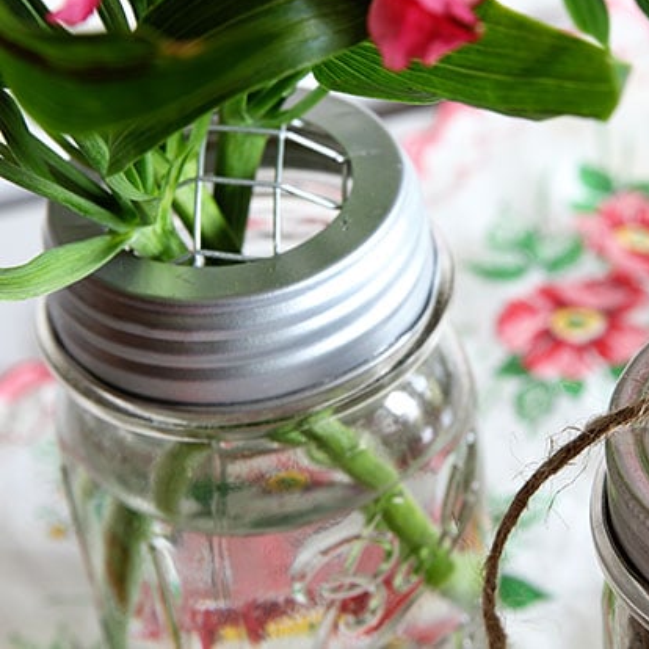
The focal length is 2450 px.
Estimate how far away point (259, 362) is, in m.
0.446
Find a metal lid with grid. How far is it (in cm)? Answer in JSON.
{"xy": [279, 282], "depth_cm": 44.4}
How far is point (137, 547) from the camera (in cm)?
49.8
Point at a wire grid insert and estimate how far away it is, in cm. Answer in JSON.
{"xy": [271, 193], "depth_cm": 50.5}
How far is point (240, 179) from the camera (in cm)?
46.6
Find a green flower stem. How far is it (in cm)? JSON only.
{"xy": [387, 499], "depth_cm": 48.7}
